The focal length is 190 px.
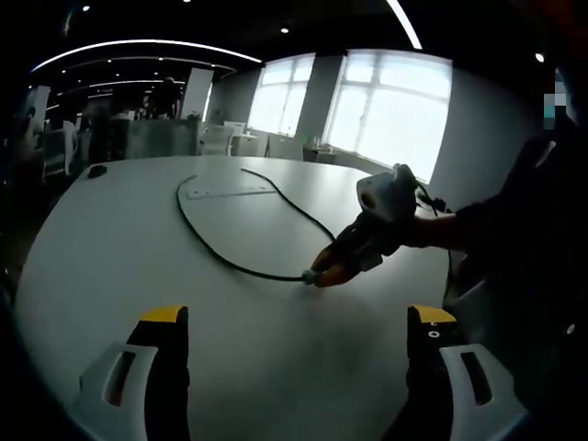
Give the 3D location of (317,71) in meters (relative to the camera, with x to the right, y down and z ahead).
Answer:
(0.355, -2.758, 2.746)

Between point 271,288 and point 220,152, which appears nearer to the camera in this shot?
point 271,288

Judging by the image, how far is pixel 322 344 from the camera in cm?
19.5

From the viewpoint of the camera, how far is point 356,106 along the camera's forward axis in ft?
8.13

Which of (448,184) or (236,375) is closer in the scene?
(236,375)

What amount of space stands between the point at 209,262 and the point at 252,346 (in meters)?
0.15

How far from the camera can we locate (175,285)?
212 millimetres

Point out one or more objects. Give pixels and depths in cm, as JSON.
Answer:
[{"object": "gland", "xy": [308, 277], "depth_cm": 26.7}]

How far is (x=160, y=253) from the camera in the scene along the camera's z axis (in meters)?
0.25

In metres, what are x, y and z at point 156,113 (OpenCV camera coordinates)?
(-2.074, -1.606, 1.956)

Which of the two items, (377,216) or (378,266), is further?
(378,266)

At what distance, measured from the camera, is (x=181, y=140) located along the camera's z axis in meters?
0.87

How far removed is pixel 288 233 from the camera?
41.1cm

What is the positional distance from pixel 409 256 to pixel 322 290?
30.5 centimetres

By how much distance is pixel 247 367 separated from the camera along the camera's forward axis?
14.9 cm

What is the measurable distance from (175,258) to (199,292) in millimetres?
80

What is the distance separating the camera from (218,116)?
5.21 meters

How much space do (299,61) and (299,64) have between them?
0.10 metres
